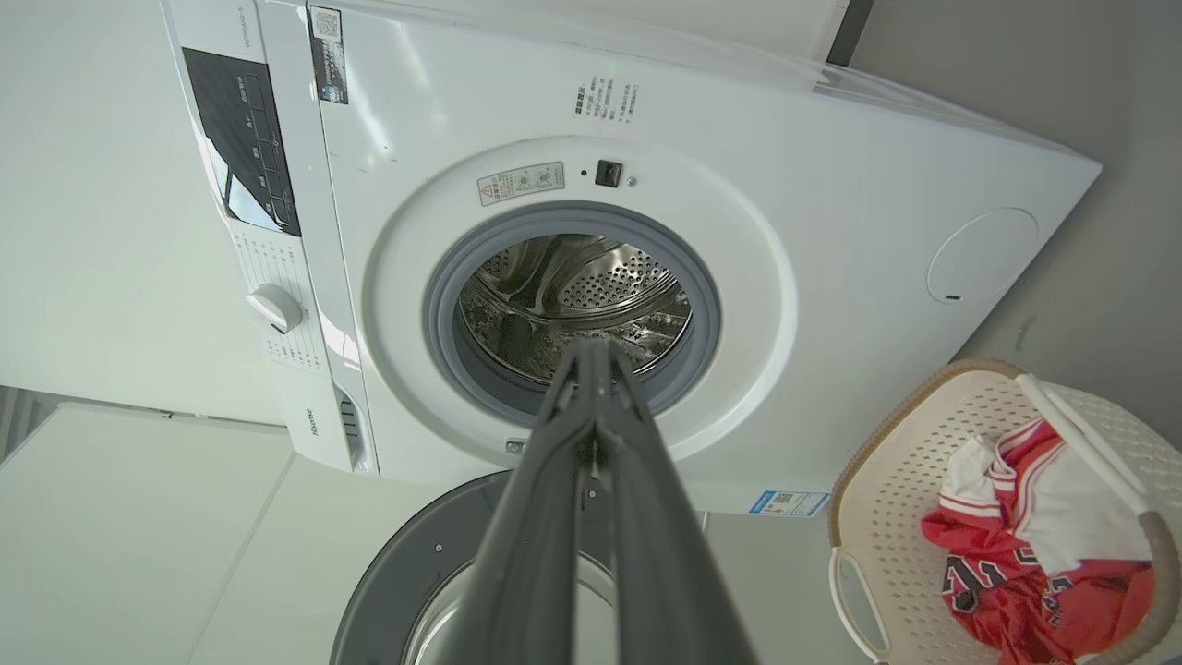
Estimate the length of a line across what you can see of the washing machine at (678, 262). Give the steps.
Real size ≈ 81.2 cm
Edge pixels: (223, 220), (1003, 293)
Apparent size = sqrt((1003 - 223)^2 + (293 - 220)^2) = 783 px
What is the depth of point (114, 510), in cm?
111.6
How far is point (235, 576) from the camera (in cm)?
104.5
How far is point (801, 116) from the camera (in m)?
0.37
